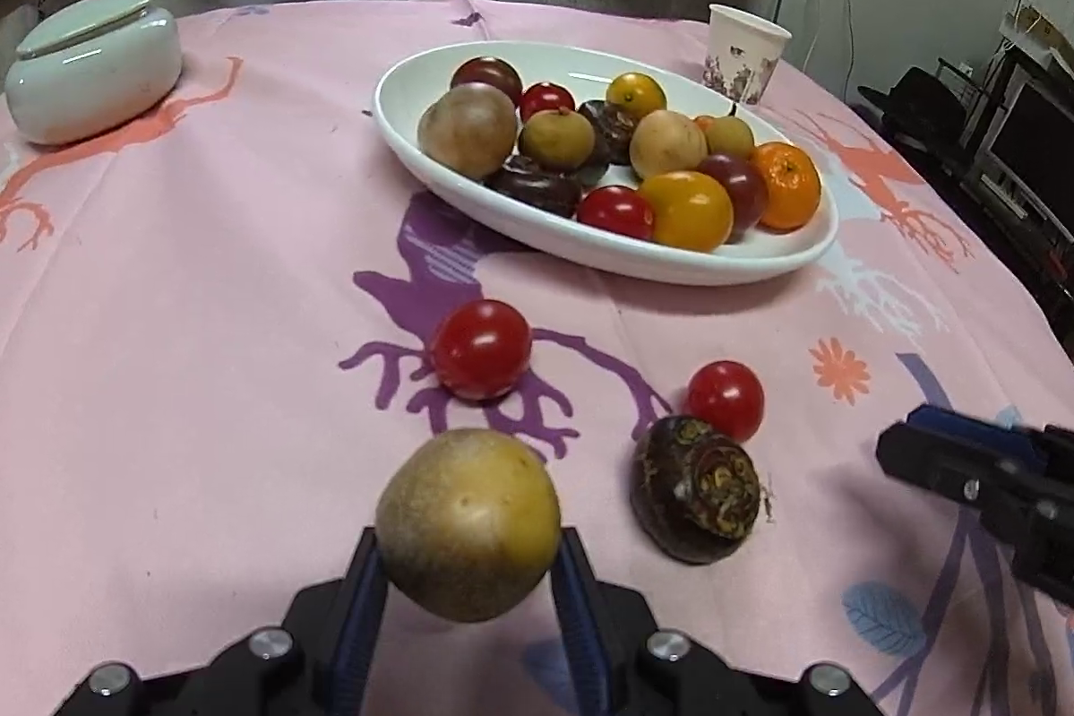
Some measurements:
(1) Nudging the white plate seen at column 782, row 262 so it sits further from the image's vertical centre line means moving it which way, left or right?
Solution: Right
(2) Turn this picture through a full turn: is the white plate seen at column 782, row 262 then on the left or right of it?
Solution: Right
